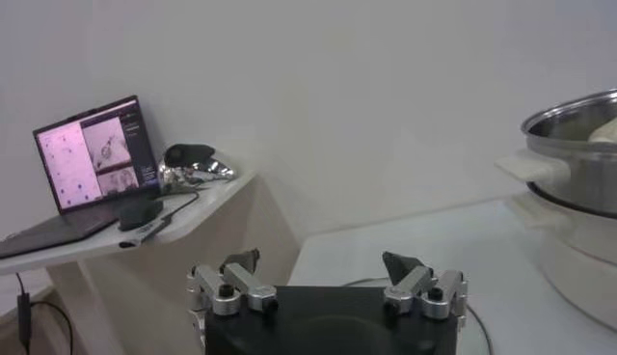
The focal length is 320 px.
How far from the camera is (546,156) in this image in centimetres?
34.8

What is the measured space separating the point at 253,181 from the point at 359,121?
31.5cm

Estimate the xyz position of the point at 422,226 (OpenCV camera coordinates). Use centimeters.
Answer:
(25.3, 9.6, 70.3)

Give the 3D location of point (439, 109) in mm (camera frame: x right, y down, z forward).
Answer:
(286, -160, 693)

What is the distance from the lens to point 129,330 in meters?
1.081

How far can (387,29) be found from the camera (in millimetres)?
675

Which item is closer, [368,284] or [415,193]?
[368,284]

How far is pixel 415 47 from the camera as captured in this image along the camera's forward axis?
0.672 m

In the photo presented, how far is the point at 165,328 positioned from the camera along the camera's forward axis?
1.045 metres

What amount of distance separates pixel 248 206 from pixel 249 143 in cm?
17.3

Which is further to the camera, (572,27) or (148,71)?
(148,71)

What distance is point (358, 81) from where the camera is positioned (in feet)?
2.345

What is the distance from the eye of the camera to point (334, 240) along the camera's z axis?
76.8cm

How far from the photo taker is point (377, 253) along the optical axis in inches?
25.74

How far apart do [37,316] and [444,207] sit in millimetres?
1359

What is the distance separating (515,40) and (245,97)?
596 millimetres

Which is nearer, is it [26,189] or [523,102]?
[523,102]
